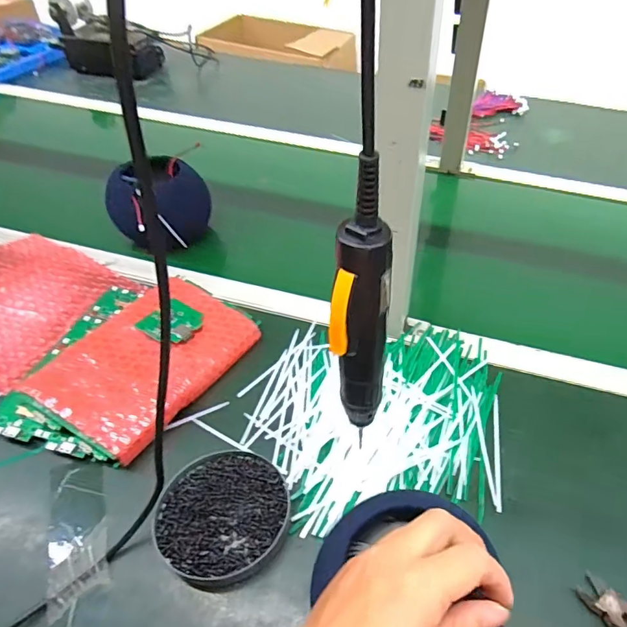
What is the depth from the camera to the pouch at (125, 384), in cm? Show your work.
Opposite edges: (70, 428), (210, 295)
Real size across the view ≈ 20.9 cm
Size in the image = √((210 − 70)² + (428 − 295)²) = 193 px
Focal length ≈ 460 px
Distance from the camera = focal length × real size / size in the image = 460 × 20.9 / 193 = 49.8 cm
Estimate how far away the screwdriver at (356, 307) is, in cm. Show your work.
Opposite edges: (371, 156), (350, 423)
Real size across the view ≈ 17.3 cm
Size in the image = √((371 − 350)² + (423 − 156)²) = 268 px
Distance from the camera = focal length × real size / size in the image = 460 × 17.3 / 268 = 29.7 cm
